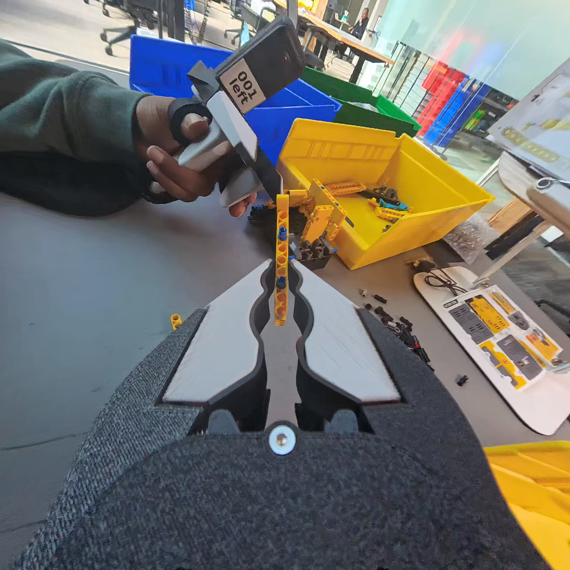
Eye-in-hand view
Prompt: Distance of point 308,371 relative to point 435,29? Use centimeters.
Response: around 590.4 cm

Prompt: which is deeper point 308,371 or point 86,386
Response: point 86,386

Prompt: Give me the depth of point 2,107. Use centimeters.
Response: around 21.9 cm

Prompt: Taking 30 cm as the threshold, is point 473,275 beyond it from the camera?
Response: yes

Prompt: Estimate the camera's range to point 435,29. Use centimeters.
Response: around 372.5 cm

